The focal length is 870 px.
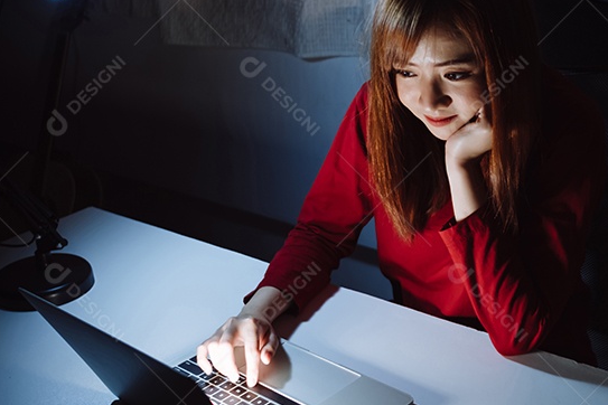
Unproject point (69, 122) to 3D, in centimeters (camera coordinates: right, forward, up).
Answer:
(-86, 333, 30)

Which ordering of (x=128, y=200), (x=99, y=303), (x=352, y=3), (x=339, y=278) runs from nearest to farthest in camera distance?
(x=99, y=303) < (x=352, y=3) < (x=339, y=278) < (x=128, y=200)

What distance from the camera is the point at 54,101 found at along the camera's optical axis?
279 cm

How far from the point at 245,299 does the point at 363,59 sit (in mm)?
1054

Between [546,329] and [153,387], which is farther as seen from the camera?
[546,329]

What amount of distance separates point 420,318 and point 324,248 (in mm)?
246

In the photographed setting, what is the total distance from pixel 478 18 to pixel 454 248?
1.07 ft

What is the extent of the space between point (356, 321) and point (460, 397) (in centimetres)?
26

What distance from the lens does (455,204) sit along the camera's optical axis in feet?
4.10

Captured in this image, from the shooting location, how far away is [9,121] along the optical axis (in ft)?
11.7

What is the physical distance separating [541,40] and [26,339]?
911mm

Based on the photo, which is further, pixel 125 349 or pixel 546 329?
pixel 546 329

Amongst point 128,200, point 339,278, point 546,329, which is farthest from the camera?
point 128,200

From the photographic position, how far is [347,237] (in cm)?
152

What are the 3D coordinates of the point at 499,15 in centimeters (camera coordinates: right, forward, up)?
(27, 120, 26)

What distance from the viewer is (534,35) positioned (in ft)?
4.08

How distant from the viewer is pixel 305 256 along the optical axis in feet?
4.71

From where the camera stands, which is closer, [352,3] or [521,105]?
[521,105]

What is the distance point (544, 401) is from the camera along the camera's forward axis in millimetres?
1074

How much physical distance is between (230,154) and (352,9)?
0.76 metres

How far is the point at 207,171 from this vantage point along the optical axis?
2906 millimetres

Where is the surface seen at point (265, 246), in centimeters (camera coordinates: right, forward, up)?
(-12, 285, -14)

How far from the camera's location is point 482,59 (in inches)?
47.4
